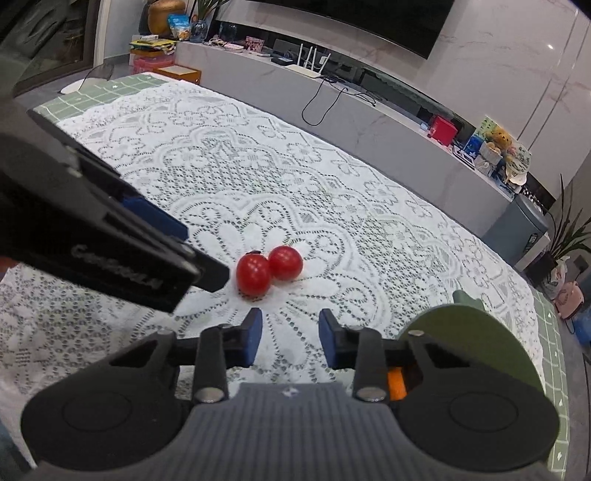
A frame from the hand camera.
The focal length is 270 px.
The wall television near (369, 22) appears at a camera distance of 108.1 centimetres.
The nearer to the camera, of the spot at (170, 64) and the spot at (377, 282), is the spot at (377, 282).
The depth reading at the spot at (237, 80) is 148.1 centimetres.
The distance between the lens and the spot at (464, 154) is 127.3 centimetres.
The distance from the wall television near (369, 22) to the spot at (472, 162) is 96.7 centimetres.
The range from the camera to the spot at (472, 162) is 125.3 centimetres.
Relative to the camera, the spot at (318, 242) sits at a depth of 28.9 centimetres.
